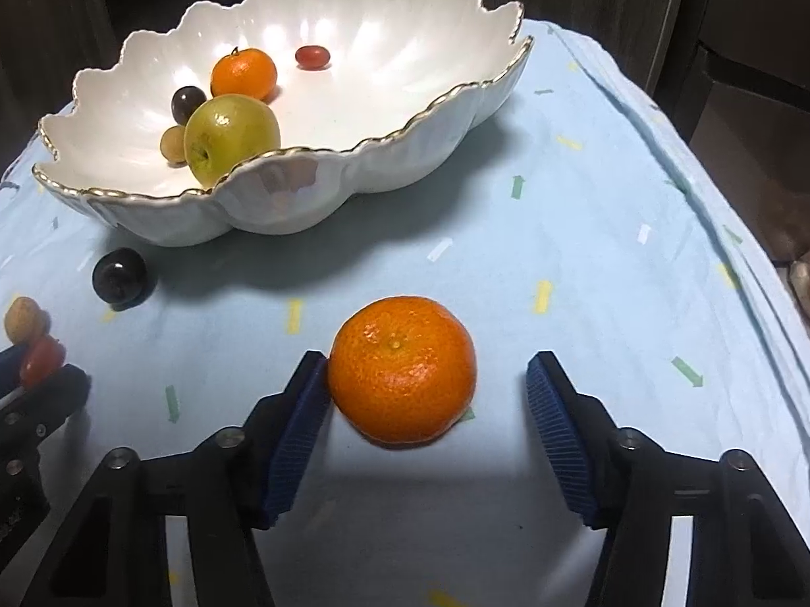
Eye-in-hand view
> To correct an aim that landed on the large orange at 402,370 when the yellow-green fruit at 230,129 was the target, which way in the image should it move, left or right?
(A) left
(B) right
A
> If the yellow-green fruit at 230,129 is the target, which direction of camera turn would correct the aim, left or right?
(A) right
(B) left
B
